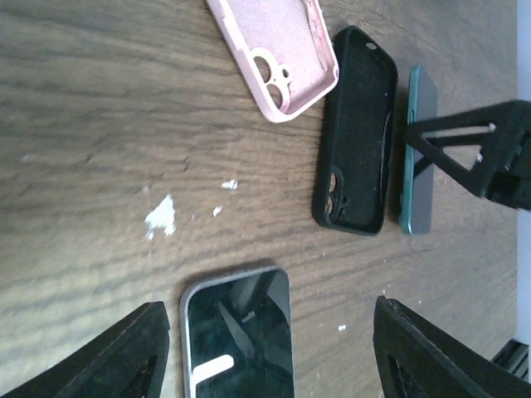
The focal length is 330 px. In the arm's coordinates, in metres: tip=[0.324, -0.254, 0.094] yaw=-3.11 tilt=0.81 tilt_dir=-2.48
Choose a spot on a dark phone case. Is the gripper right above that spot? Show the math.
Dark phone case: pixel (354, 153)
Spot straight below the gripper: (159, 274)
Gap right in the picture ~ 0.151 m
Gap up in the picture ~ 0.073 m
Picture right, in the arm's axes = (cos(yaw), sin(yaw)) = (cos(-3.11), sin(-3.11)) = (-1.000, -0.032)
Picture up, in the arm's axes = (-sin(yaw), cos(yaw)) = (0.032, -1.000)
Move = gap right * picture right + gap up * picture up = 0.151 * (-1.000, -0.032) + 0.073 * (0.032, -1.000) = (-0.149, -0.078) m
Goal = tip + move = (0.324, -0.254) + (-0.149, -0.078) = (0.175, -0.332) m
Length of the move = sqrt((-0.149)**2 + (-0.078)**2) = 0.168 m
Lined up (within 0.02 m)? 0.168 >= 0.02, so no
